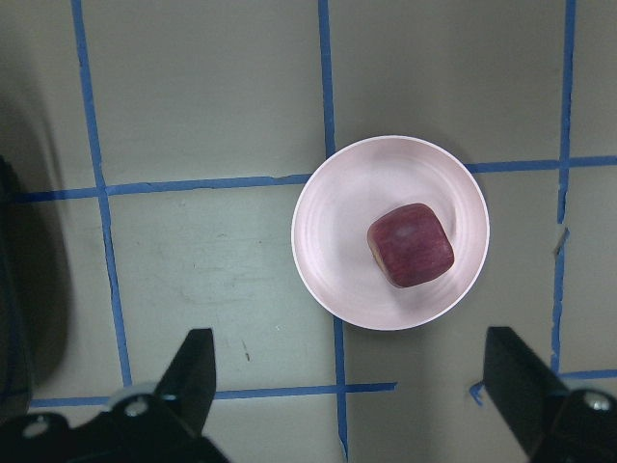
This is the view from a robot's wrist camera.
The lateral offset of the plate at 380,174 from the gripper fingertips is 4.6 cm right.
Aiming the end effector at the plate at 380,174 requires, in the camera image, a move up.
Laterally, the apple at 410,246 lies away from the gripper tips by 6.5 cm right.
In the gripper's forward direction, the gap from the tips to the apple at 410,246 measures 23.7 cm.
The plate at 380,174 lies ahead of the gripper tips, along the gripper axis, by 31.2 cm.
